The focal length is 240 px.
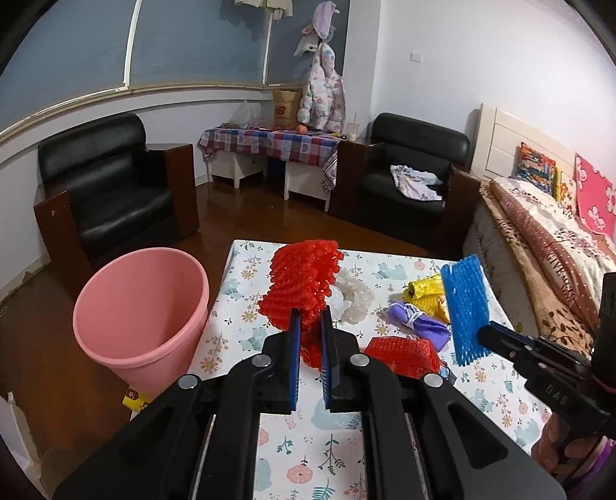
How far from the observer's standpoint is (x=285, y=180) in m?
1.800

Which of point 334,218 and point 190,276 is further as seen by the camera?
point 334,218

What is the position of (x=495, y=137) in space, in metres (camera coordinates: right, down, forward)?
(1.456, -0.882, 1.281)

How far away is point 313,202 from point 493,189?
4.371ft

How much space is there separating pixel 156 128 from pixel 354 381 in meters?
2.072

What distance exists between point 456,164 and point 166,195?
1.940m

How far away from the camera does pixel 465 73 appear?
123.3cm

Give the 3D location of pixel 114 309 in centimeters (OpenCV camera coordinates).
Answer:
(-33.5, 10.1, 30.5)

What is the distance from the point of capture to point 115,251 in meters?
0.867

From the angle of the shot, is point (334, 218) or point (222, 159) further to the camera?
point (222, 159)

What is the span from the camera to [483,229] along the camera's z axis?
0.968 meters

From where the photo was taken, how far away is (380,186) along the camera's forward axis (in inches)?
54.37

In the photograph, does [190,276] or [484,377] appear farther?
[190,276]

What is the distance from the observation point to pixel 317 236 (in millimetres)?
1473

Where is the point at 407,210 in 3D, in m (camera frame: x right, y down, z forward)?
(0.590, -0.238, 1.333)

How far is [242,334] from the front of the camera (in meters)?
0.283

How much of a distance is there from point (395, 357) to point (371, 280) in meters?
0.188

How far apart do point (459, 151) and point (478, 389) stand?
1820 millimetres

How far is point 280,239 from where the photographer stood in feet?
4.599

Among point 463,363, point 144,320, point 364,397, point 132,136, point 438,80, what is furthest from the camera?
point 438,80

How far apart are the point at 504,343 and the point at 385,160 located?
1765 millimetres

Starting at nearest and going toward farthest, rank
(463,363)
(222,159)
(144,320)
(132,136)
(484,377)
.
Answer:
(463,363), (484,377), (144,320), (132,136), (222,159)

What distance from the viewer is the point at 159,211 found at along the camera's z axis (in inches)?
40.94
